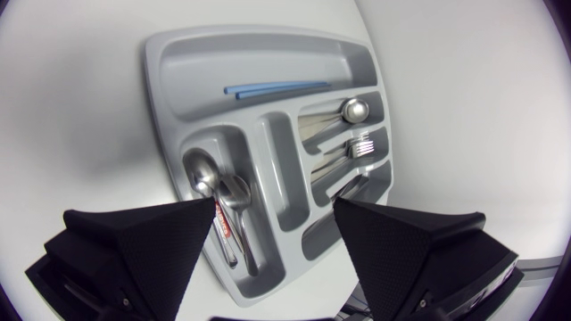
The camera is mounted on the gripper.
Depth to the spoon at column 351, row 111, please. Answer in cm. -> 32.8
Between the fork at column 362, row 145 and the spot at pixel column 108, row 127, what's closest to the camera? -> spot at pixel column 108, row 127
How far back from the lens is the spot at pixel column 264, row 287, in cm? -> 19.6
Has the spot at pixel column 230, row 149 got more than 8 cm of space between it and the camera? Write 1 for yes and 0 for no. -> 1
Length of the straight line joining the fork at column 362, row 145 and the spot at pixel column 323, row 206, in cm? -> 17.6
Let me know the depth of the spot at pixel column 323, row 206. Answer in cm. -> 22.9
The spot at pixel column 303, row 94 is how far from the camera, in cm? -> 26.6
Need depth of the spot at pixel column 353, row 28 from the camera. Answer in cm. -> 39.6
